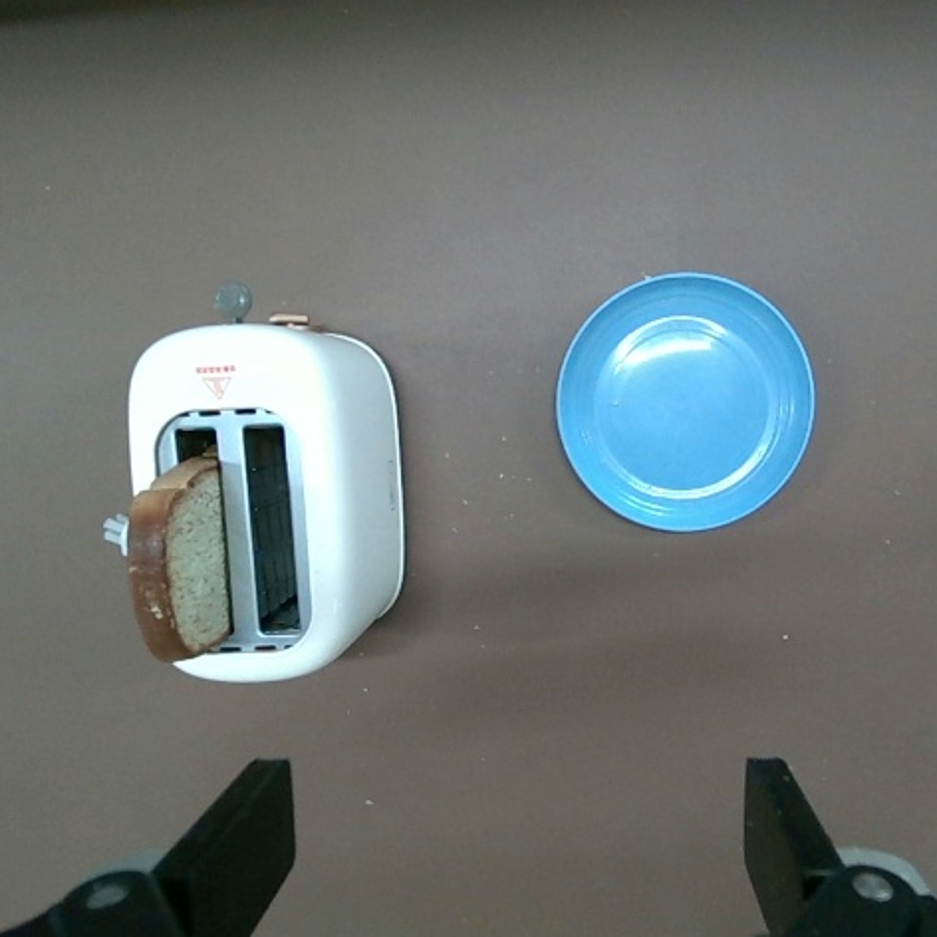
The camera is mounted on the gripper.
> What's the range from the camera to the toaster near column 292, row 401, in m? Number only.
0.457
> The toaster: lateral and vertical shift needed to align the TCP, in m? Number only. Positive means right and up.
(-0.156, 0.086)
